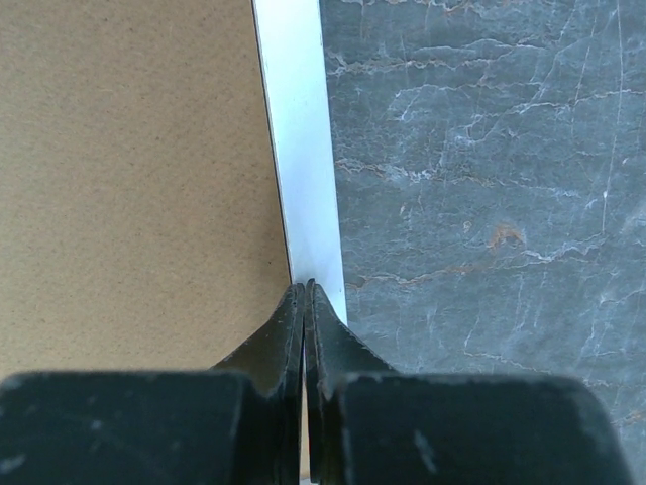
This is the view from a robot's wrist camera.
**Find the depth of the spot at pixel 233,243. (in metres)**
In camera coordinates, the spot at pixel 233,243 has a depth of 0.151 m.

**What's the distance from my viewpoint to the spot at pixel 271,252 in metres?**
Relative to the camera, the spot at pixel 271,252 sits at a depth of 0.156 m.

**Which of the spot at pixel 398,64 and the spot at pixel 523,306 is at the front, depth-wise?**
Between the spot at pixel 398,64 and the spot at pixel 523,306, the one more in the foreground is the spot at pixel 398,64.

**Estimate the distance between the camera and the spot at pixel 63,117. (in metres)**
In this image, the depth of the spot at pixel 63,117 is roughly 0.123 m.

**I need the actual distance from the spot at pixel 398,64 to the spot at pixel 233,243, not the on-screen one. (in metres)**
Going straight from the spot at pixel 398,64 to the spot at pixel 233,243 covers 0.087 m.

